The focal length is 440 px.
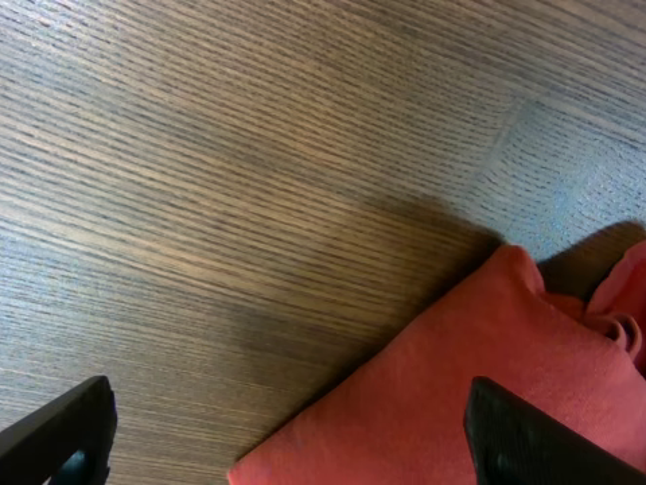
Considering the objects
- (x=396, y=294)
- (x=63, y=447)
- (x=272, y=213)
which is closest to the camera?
(x=63, y=447)

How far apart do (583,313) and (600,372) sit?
43 millimetres

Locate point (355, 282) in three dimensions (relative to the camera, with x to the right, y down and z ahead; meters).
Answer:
(0.012, 0.015, 0.163)

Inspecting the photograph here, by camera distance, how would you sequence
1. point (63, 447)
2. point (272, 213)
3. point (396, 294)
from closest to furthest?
1. point (63, 447)
2. point (272, 213)
3. point (396, 294)

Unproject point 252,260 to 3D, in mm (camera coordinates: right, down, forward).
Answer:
(-25, 6, 152)

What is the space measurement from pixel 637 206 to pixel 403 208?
0.090 metres

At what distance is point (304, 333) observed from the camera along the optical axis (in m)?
0.168

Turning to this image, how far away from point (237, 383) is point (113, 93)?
0.376ft

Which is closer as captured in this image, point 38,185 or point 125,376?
point 38,185

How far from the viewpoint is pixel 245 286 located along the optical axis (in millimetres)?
156

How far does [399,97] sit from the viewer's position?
138mm

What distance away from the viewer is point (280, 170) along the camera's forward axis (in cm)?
14.1

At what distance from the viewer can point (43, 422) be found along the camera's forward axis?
0.068 m

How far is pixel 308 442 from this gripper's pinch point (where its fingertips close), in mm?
88

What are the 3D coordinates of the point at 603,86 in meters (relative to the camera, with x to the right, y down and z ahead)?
(0.091, -0.051, 0.148)

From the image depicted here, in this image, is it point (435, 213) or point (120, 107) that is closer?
point (120, 107)

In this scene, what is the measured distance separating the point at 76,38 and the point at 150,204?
51 mm

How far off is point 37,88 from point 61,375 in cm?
10.4

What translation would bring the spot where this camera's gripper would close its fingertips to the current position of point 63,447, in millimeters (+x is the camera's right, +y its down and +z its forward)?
(-37, 1, -23)

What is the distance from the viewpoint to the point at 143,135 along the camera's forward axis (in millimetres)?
130

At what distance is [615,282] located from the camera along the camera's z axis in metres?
0.176

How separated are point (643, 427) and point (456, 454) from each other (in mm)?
58

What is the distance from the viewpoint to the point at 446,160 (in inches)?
5.87

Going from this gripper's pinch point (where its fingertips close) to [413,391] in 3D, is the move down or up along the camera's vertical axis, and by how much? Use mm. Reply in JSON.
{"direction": "down", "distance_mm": 19}

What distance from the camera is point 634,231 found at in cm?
17.3

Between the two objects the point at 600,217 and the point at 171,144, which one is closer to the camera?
the point at 171,144

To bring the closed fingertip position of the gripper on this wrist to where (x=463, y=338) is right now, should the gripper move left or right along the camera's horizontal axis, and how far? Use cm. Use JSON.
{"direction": "right", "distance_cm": 5.6}
